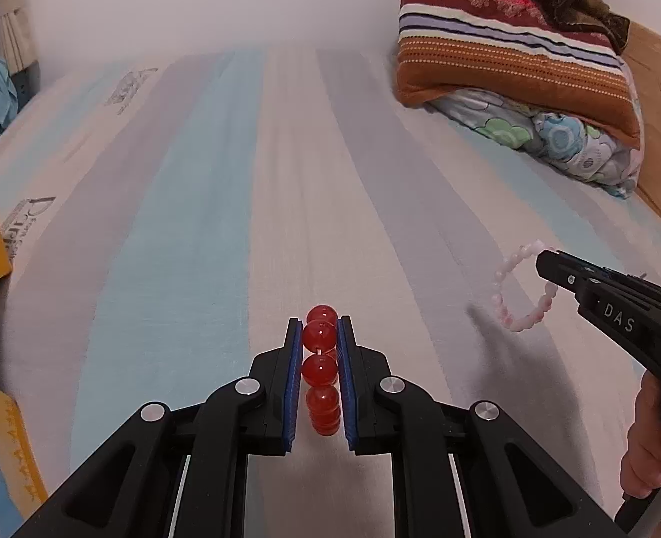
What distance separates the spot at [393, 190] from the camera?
Around 40.2 centimeters.

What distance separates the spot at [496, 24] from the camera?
Around 48.6 centimeters.

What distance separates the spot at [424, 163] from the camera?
Around 47.4 centimeters.

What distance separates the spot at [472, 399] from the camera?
Around 21.6 centimeters.

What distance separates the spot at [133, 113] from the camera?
Around 51.1 centimeters.

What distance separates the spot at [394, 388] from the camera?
Around 7.5 centimeters.

